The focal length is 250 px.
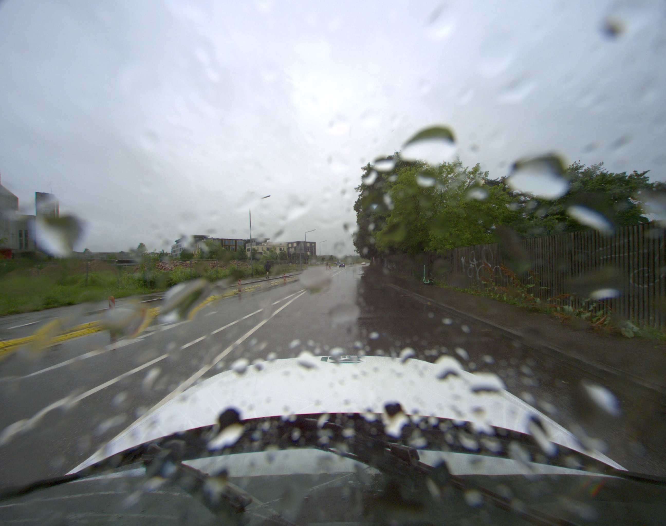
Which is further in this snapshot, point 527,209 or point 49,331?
point 527,209

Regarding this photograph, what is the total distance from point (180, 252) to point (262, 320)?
78.4 meters

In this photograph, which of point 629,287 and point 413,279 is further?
point 413,279

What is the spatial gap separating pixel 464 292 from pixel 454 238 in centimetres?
402

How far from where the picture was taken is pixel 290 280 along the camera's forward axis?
76.6ft

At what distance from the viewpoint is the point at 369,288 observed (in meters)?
68.4

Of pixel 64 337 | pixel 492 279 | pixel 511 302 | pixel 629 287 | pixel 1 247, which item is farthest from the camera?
pixel 1 247

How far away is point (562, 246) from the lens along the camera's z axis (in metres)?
6.56

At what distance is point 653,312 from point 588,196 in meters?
56.8

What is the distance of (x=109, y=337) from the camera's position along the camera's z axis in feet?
21.3

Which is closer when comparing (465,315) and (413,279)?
(465,315)

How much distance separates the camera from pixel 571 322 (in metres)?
5.07

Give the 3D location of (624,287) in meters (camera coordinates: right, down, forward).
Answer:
(5.91, 0.53, 5.13)

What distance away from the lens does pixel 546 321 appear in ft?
18.7

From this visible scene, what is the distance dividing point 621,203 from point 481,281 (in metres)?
52.8

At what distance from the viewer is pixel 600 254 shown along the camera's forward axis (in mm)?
5617

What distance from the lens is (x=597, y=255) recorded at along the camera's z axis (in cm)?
570

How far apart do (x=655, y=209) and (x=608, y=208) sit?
6.87 meters

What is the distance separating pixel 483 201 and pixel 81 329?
1846cm

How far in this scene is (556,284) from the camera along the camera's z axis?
6.74m

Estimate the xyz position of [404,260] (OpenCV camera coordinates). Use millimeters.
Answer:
(6038, -67, 22445)

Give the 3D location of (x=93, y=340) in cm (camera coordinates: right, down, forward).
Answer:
(-618, 198, 629)

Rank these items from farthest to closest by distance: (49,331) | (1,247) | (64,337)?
(1,247) → (49,331) → (64,337)
